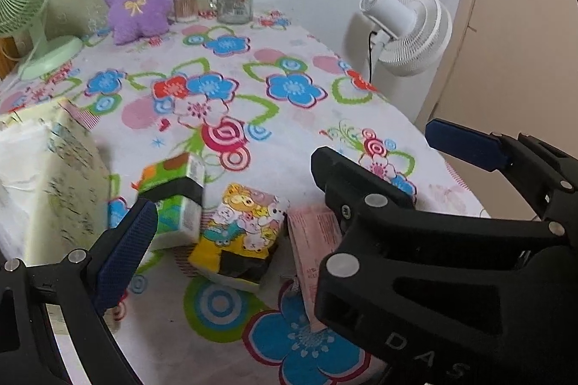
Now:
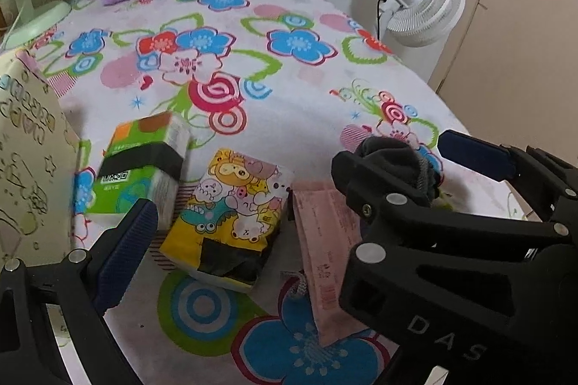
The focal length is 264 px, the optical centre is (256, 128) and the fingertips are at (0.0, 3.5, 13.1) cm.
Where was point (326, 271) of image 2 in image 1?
[313, 274]
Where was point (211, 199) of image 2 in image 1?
[226, 221]
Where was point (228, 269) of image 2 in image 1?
[240, 272]
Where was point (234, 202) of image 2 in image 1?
[243, 223]
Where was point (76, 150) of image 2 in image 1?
[108, 182]
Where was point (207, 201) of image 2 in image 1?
[222, 223]
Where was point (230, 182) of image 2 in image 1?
[240, 208]
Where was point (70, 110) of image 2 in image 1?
[97, 147]
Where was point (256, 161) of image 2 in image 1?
[259, 192]
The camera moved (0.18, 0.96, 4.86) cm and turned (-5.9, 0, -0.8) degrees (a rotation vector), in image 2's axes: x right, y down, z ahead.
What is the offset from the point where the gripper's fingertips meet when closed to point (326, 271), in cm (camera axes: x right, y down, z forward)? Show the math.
Same point in image 1: (313, 274)
Lens distortion: too large to triangulate
Depth by eye ≈ 11.6 cm
Right of the camera ≈ 3.5 cm
Down from the camera ≈ 7.3 cm
From the fingertips = (right, down, depth) - fingertips = (3.5, 7.3, 11.6) - (0.0, 3.5, 13.1) = (3.5, 3.8, -1.5) cm
Between the fingers? no
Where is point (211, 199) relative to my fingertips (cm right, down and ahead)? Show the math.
Same point in image 1: (226, 221)
Lens distortion: small
With the camera's turn undone = (226, 221) rotated by (5.9, 0, 0.8) degrees = (226, 191)
Disparity in x = 226 - 211 = 15 px
Pixels from centre = 226 - 256 = -30 px
Depth = (focal length · move right - pixels from centre · move ahead) / disparity = (264 · 0.18 - (-30) · 4.86) / 15 = (47.52 - (-145.8)) / 15 = 193.32 / 15 = 12.9 cm
Right of the camera ≈ -2.3 cm
Down from the camera ≈ 3.6 cm
From the fingertips = (right, down, depth) - fingertips = (-2.3, 3.6, 12.9) - (0.0, 3.5, 13.1) = (-2.3, 0.1, -0.2) cm
Between the fingers? maybe
